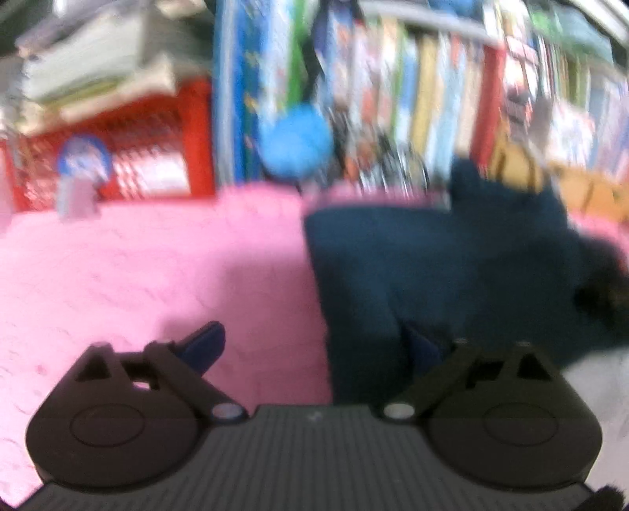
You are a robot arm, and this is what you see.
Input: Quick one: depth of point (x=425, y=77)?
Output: about 0.312 metres
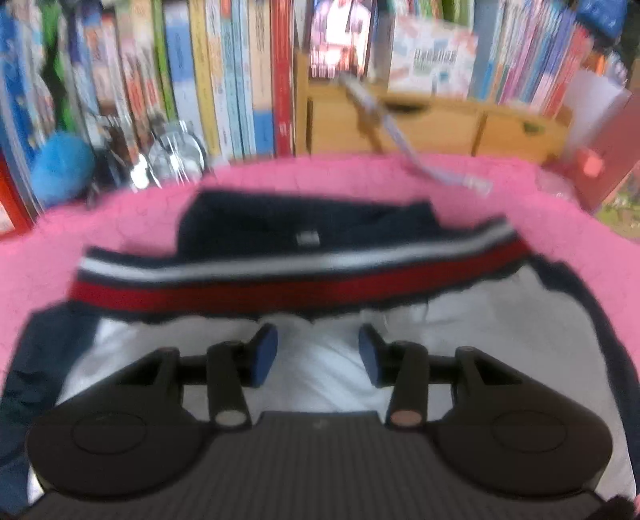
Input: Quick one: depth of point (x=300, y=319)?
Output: about 0.159 metres
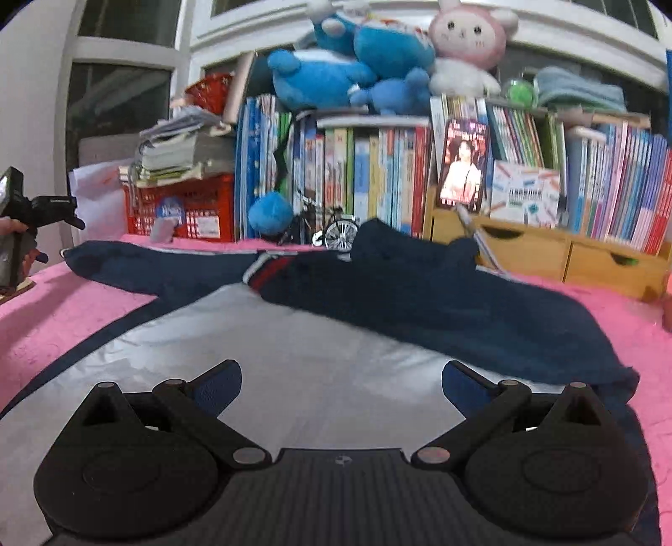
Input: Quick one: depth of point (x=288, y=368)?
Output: about 0.226 metres
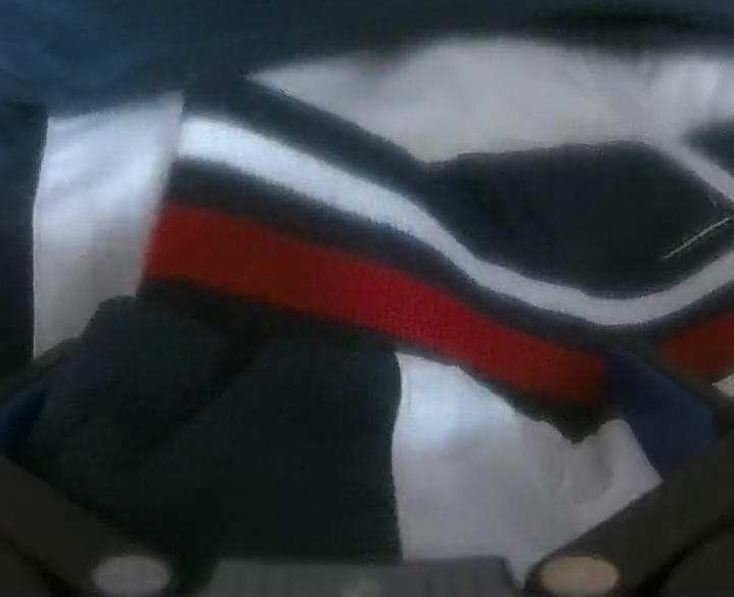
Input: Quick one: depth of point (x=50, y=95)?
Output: about 0.200 metres
